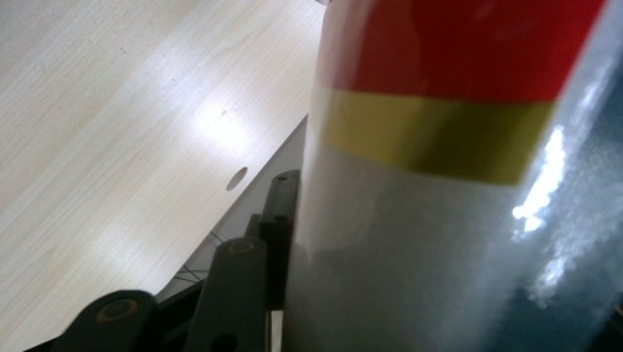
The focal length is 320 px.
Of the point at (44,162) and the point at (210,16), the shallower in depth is the point at (44,162).
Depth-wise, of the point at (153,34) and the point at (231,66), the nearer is the point at (153,34).
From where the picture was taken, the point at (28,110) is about 15.9 cm away.
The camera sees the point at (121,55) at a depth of 18.1 cm.
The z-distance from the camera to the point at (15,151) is 16.9 cm.
